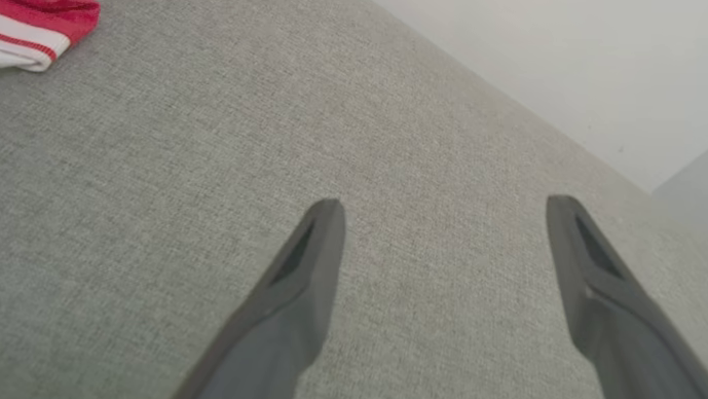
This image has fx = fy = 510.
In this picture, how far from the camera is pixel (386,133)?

28.2 cm from the camera.

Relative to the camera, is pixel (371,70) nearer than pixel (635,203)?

yes

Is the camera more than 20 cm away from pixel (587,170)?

yes

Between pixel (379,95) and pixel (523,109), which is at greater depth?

Probably pixel (523,109).

